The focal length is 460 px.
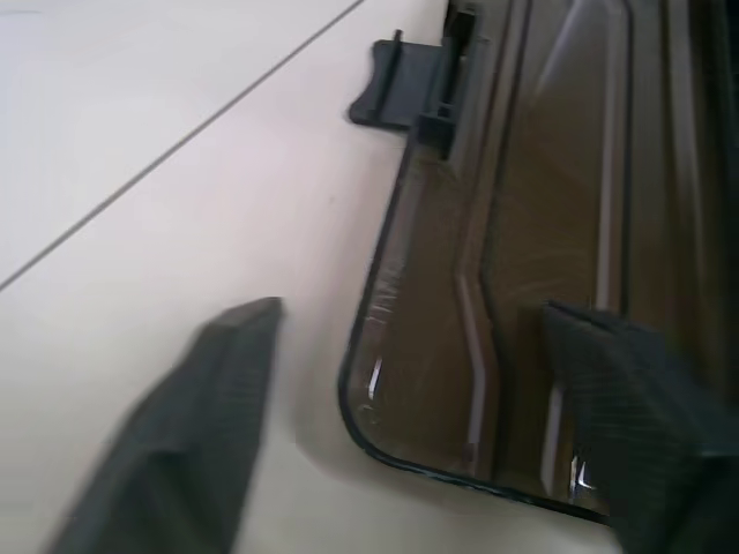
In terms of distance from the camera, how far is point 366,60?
0.138 meters

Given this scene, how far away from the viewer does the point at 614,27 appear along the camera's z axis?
138 millimetres

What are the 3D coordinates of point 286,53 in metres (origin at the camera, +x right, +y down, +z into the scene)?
(-0.025, -0.070, 0.140)

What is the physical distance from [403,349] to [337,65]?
0.300ft

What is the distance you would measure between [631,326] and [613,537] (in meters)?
0.040

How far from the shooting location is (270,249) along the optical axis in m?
0.110

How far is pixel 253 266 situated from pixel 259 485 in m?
0.048

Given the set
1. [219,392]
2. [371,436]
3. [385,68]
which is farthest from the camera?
[385,68]

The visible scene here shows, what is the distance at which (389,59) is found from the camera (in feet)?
0.430

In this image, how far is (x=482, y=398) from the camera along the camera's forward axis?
91mm

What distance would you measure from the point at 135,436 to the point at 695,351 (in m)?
0.104

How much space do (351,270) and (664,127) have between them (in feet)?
0.313

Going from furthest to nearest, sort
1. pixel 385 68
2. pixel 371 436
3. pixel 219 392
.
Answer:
pixel 385 68, pixel 371 436, pixel 219 392

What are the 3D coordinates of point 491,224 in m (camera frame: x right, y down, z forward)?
(0.030, -0.013, 0.110)

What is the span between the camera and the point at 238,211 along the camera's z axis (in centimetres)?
11.5

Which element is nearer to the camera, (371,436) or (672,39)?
(371,436)

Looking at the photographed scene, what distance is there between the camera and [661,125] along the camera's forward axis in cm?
12.4

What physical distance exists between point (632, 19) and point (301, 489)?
0.162 meters

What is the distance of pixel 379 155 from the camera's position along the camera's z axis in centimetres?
12.3

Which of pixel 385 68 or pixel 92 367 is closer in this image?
pixel 92 367

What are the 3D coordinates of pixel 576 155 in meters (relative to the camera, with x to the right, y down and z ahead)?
(0.055, -0.033, 0.120)

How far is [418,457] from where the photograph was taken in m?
0.089

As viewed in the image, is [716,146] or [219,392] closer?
[219,392]
